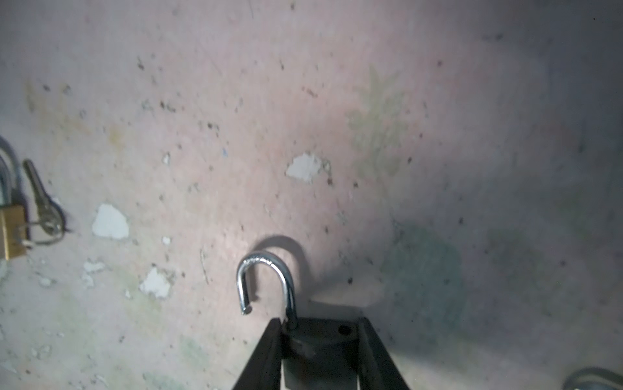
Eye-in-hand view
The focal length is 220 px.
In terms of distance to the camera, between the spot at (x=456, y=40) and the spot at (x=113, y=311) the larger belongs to the spot at (x=113, y=311).
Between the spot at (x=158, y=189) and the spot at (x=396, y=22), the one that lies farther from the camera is the spot at (x=158, y=189).
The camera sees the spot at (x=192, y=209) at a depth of ninety-eight millimetres.
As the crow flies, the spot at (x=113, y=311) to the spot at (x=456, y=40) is one hundred ninety-three millimetres.
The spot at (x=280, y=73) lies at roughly eighty-one millimetres from the camera.
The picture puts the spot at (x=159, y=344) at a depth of one hundred nineteen millimetres.
